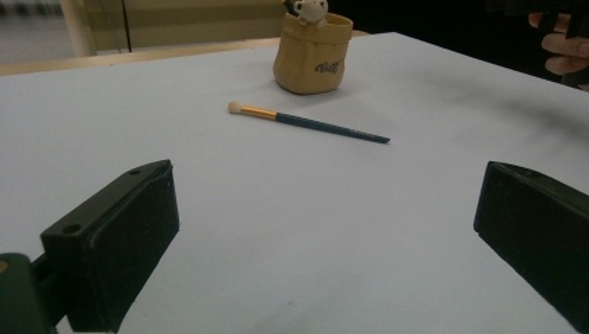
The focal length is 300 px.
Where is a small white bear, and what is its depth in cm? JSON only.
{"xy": [310, 17], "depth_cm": 29.5}
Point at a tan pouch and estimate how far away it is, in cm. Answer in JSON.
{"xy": [310, 66], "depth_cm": 32.5}
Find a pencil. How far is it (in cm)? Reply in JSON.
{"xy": [238, 107], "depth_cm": 29.0}
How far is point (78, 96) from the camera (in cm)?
28.0
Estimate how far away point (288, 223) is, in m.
0.190
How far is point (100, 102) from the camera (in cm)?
27.8
